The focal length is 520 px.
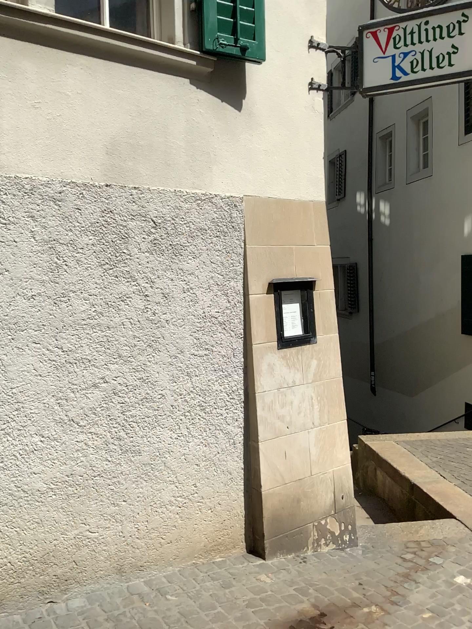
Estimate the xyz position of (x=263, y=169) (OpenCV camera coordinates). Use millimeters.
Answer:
(161, -885, 3244)

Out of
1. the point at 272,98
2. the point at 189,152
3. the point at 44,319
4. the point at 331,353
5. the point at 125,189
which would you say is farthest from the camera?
the point at 331,353

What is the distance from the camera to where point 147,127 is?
275 cm

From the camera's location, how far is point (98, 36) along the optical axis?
2.54 metres

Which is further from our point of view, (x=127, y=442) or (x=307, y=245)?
(x=307, y=245)

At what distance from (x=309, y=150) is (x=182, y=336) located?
1524mm

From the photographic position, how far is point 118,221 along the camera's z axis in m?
2.68

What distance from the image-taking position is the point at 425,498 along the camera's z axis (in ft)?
15.3

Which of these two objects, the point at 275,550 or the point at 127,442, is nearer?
the point at 127,442

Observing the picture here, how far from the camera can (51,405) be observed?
8.28 ft

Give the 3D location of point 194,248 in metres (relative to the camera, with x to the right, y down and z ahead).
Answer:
(-0.24, -0.36, 2.97)

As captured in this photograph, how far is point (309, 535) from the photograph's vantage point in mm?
3422

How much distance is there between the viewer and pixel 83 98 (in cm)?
254

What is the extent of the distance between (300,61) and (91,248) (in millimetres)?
1891

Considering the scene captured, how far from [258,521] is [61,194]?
2.20 metres

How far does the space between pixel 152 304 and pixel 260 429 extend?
1.04m

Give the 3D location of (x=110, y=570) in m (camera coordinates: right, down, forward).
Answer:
(-0.66, 1.35, 2.75)

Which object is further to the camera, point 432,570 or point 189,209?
point 432,570

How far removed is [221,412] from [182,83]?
1887mm

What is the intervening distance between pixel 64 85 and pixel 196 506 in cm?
236

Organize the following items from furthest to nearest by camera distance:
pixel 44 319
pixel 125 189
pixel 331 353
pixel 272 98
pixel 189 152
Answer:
1. pixel 331 353
2. pixel 272 98
3. pixel 189 152
4. pixel 125 189
5. pixel 44 319

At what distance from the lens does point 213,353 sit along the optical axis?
3096mm

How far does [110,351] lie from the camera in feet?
8.87
